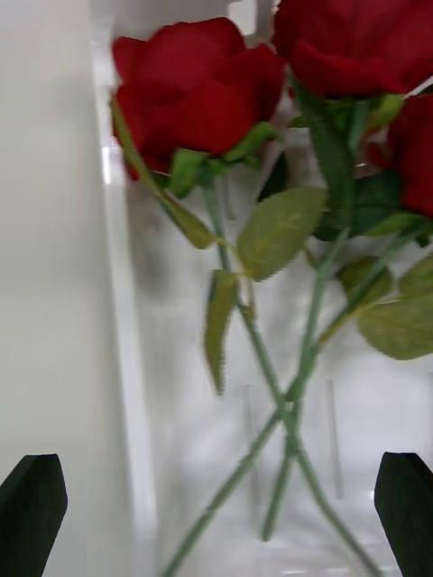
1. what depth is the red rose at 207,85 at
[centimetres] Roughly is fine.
15 cm
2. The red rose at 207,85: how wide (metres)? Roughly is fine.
0.08 m
